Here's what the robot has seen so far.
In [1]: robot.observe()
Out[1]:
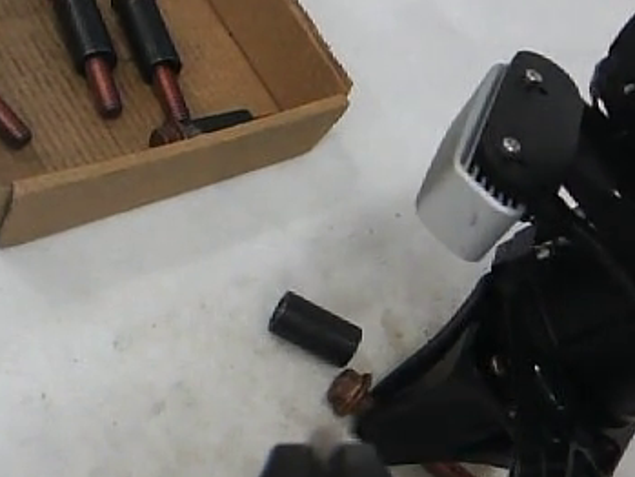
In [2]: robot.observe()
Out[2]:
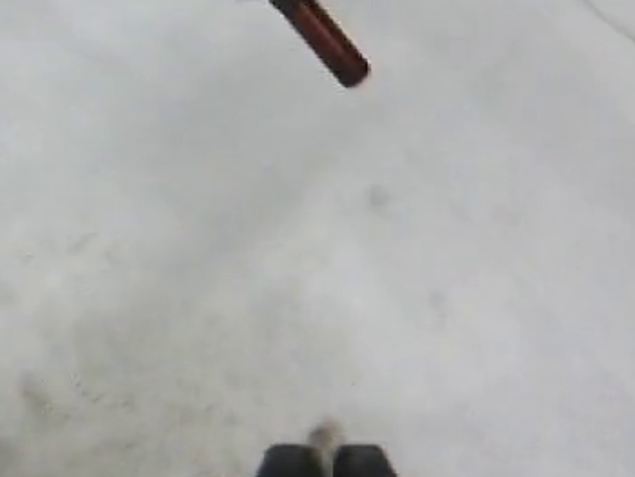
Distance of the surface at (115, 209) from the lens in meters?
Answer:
Estimated at 0.397m.
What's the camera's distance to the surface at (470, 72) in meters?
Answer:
Close to 0.580m.
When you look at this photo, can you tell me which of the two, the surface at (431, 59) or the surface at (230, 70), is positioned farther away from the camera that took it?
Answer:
That would be the surface at (431, 59).
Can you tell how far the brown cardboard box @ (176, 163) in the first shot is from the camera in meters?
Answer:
The camera is 0.335m from the brown cardboard box @ (176, 163) in the first shot.
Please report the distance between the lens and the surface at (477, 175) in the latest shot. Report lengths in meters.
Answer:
I'd estimate 0.524m.
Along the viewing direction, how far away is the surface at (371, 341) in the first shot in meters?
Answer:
About 0.369m from the camera.
